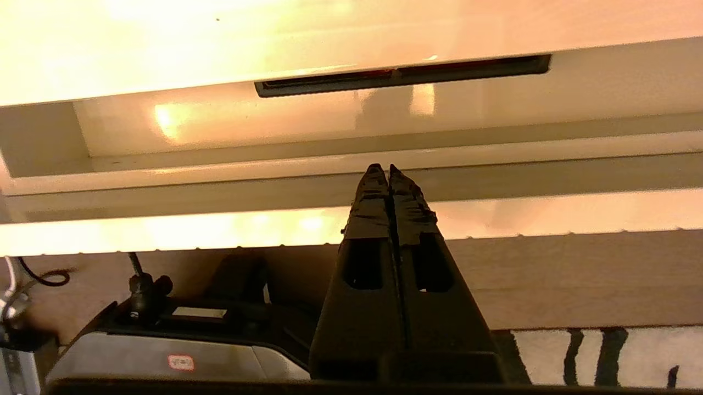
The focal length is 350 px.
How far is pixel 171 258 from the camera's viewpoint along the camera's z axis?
0.634m

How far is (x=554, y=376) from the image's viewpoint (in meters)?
0.675
